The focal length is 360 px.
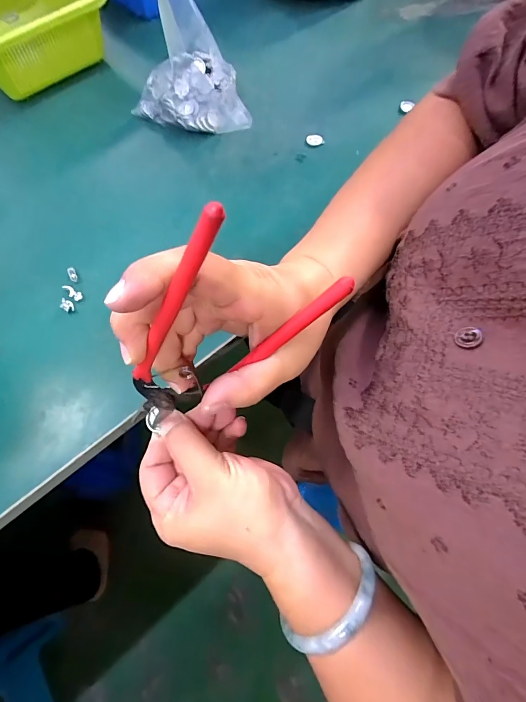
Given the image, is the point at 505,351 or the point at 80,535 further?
the point at 80,535

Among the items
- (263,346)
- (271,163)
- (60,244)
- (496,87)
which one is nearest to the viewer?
(263,346)

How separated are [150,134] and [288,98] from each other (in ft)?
0.574

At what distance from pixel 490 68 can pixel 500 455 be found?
0.241 m

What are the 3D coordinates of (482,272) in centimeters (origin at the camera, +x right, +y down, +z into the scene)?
(10.7, -4.0, 18.1)

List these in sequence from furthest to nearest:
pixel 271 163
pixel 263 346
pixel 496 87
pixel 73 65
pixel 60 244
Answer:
pixel 73 65 > pixel 271 163 > pixel 60 244 > pixel 496 87 > pixel 263 346

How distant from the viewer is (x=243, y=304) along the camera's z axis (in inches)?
6.67

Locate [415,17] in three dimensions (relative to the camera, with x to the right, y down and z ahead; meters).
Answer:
(0.217, -0.479, 0.505)

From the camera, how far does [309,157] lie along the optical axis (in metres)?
0.400

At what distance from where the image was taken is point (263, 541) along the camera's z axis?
8.15 inches

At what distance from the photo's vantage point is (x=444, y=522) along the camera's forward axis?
0.536 feet

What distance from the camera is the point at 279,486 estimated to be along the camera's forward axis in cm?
22.7

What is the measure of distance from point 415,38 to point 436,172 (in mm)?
401

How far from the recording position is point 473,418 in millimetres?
169

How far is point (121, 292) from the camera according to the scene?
140 mm

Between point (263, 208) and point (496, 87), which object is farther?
point (263, 208)

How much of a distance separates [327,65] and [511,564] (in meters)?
0.547

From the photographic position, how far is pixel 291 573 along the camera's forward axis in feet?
0.685

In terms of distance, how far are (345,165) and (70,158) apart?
0.315 metres

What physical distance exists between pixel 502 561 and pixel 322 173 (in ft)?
1.213

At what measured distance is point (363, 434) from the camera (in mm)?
216

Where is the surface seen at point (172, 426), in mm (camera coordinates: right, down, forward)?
(-57, 46, 227)

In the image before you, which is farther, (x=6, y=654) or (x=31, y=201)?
(x=6, y=654)
